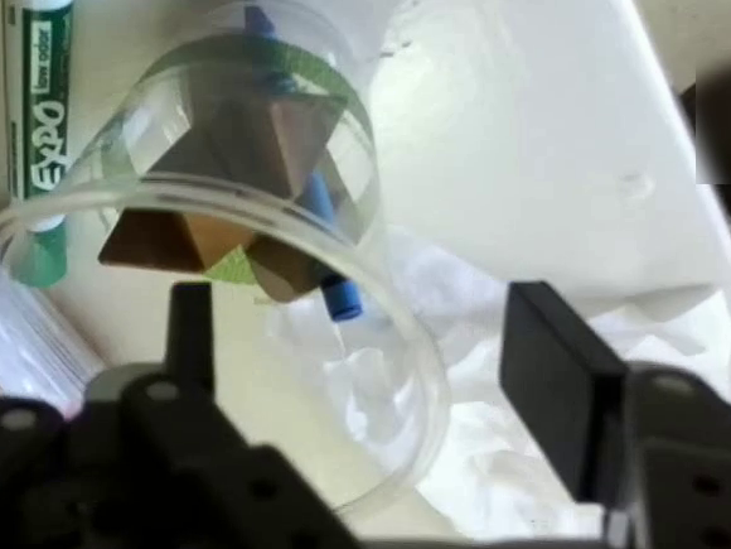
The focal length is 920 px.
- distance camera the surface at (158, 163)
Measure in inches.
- Roughly 8 in from the viewpoint.
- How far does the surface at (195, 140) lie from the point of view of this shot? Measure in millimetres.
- The depth is 195 mm.
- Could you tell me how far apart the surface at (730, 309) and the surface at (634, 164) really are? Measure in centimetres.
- 6 cm
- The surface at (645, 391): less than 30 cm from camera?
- Yes.
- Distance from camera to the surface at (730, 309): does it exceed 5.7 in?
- Yes.
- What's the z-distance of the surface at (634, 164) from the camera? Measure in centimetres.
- Around 27 cm.
